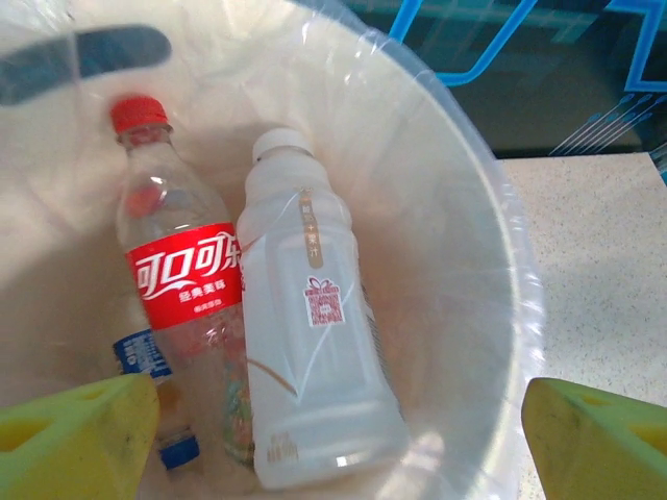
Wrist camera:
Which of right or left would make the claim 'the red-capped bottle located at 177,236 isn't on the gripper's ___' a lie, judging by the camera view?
left
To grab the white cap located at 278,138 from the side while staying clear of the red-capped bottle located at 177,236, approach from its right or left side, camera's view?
right
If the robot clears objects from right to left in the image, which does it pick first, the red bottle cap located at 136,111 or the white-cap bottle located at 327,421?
the white-cap bottle
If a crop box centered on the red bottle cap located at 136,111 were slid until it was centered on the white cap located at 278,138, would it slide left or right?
right
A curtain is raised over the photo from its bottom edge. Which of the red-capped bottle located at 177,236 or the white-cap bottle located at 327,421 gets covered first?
the white-cap bottle
